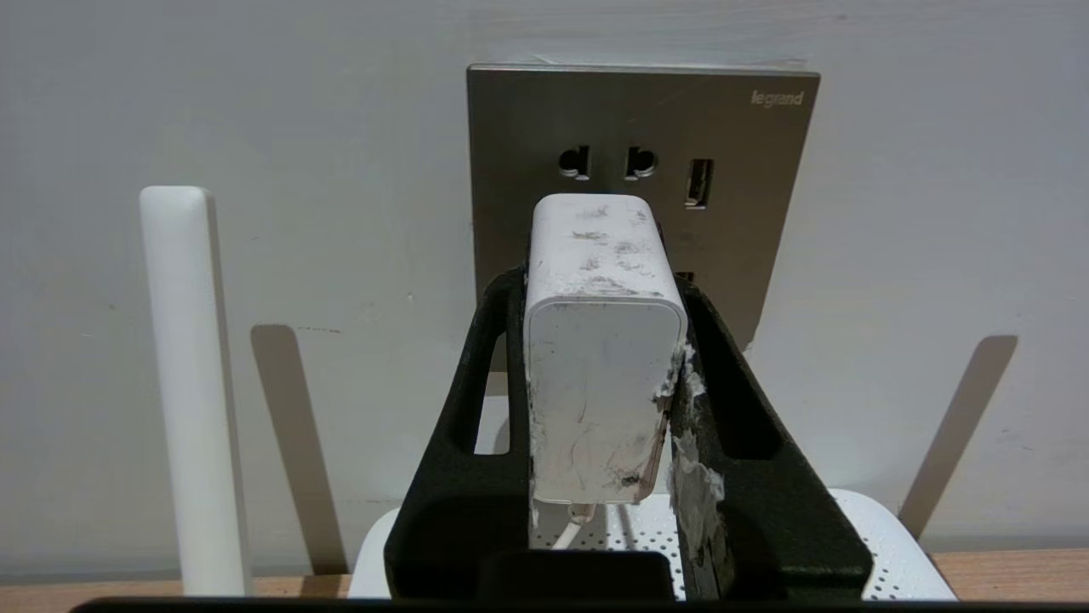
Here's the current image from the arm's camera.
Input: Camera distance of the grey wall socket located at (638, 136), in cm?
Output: 12.9 cm
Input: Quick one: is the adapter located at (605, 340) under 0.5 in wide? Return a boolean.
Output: false
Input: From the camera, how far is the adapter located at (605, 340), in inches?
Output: 3.4 in
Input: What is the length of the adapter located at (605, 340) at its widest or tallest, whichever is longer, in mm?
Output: 61 mm
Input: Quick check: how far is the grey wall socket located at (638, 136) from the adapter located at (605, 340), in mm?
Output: 64 mm
